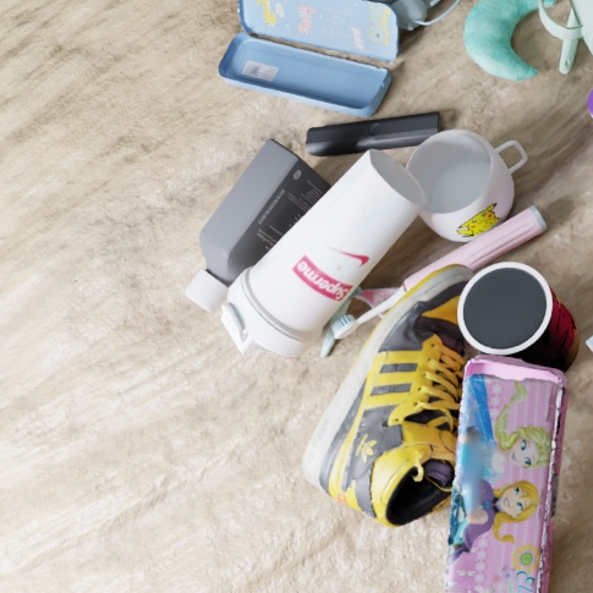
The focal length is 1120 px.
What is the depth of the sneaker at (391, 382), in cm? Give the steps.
Edges: (471, 270), (351, 508)
Actual size across the view ≈ 23.3 cm
Apparent size = sqrt((471 - 351)^2 + (508 - 270)^2) = 267 px
Distance from the camera = focal length * actual size / apparent size = 1120 * 23.3 / 267 = 97.7 cm
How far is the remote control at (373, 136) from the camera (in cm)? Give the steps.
Edges: (305, 143), (442, 126)
Actual size across the view ≈ 14.0 cm
Apparent size = sqrt((442 - 305)^2 + (143 - 126)^2) = 138 px
Distance from the camera = focal length * actual size / apparent size = 1120 * 14.0 / 138 = 113.6 cm
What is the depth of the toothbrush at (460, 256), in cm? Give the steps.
Edges: (324, 334), (540, 211)
Actual size across the view ≈ 23.1 cm
Apparent size = sqrt((540 - 324)^2 + (334 - 211)^2) = 249 px
Distance from the camera = focal length * actual size / apparent size = 1120 * 23.1 / 249 = 103.9 cm
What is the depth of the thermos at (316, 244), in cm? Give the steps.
Edges: (236, 347), (410, 175)
Actual size across the view ≈ 22.4 cm
Apparent size = sqrt((410 - 236)^2 + (347 - 175)^2) = 245 px
Distance from the camera = focal length * actual size / apparent size = 1120 * 22.4 / 245 = 102.4 cm
